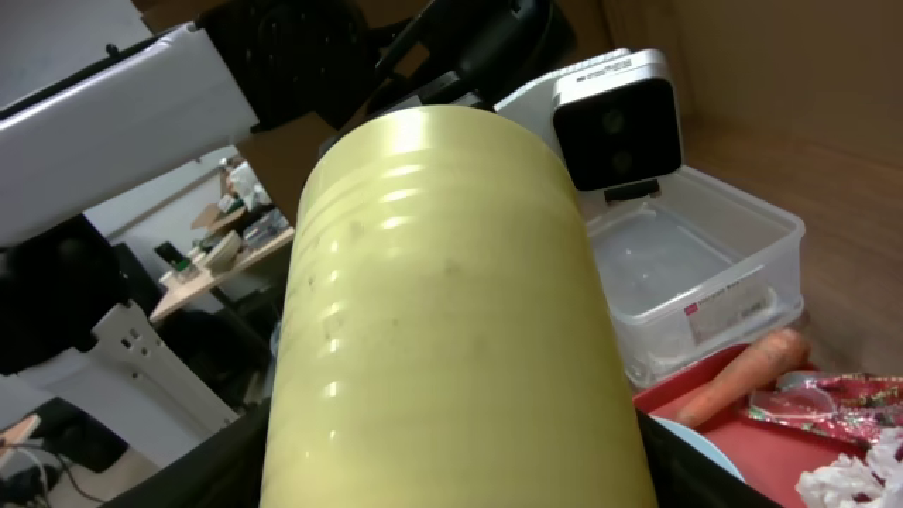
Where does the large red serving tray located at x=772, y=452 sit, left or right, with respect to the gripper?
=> Right.
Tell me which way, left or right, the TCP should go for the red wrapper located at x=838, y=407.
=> Right.
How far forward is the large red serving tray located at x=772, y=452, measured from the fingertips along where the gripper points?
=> 19.7 cm.
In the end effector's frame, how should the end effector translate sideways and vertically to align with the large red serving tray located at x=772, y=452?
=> Right: 26.2 cm; down: 22.8 cm.
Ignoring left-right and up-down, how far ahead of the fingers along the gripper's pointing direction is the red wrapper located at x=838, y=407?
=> 20.1 cm.
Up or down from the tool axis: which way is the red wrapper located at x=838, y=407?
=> Down.
